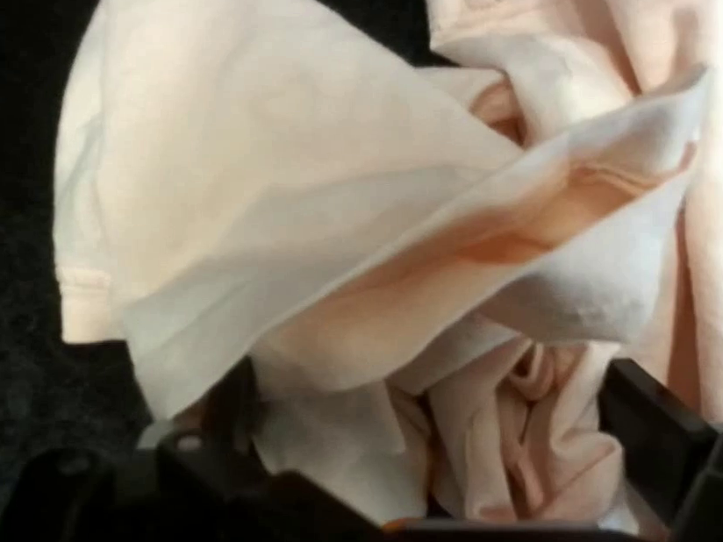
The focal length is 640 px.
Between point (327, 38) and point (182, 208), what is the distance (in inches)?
2.04

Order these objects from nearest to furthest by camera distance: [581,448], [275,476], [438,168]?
[275,476], [438,168], [581,448]

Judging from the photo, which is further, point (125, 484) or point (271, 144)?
point (271, 144)

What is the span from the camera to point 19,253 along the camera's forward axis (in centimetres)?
17.5

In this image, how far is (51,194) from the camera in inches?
7.00

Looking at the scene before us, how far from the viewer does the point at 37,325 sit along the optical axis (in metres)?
0.176

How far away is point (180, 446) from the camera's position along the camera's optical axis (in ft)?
0.359

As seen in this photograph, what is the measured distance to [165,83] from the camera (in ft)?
0.504

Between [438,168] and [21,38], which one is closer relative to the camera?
[438,168]

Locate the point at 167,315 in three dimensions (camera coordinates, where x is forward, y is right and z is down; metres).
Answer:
(0.130, -0.040, 0.009)

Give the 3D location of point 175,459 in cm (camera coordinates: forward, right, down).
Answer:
(10.6, -3.2, 3.2)

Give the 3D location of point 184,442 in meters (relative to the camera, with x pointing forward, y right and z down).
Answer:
(0.111, -0.031, 0.031)

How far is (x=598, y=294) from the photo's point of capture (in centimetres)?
13.2

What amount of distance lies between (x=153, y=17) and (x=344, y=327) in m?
0.093

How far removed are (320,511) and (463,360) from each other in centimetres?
7.6

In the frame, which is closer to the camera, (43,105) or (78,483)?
(78,483)

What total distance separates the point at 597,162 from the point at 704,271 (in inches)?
2.10

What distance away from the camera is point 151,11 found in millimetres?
157

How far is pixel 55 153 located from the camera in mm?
178

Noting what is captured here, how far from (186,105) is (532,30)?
0.103 m

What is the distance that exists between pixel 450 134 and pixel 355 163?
0.021 meters

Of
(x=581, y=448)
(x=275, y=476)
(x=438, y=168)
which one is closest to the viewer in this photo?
(x=275, y=476)

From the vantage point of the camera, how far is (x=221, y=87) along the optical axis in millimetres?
151
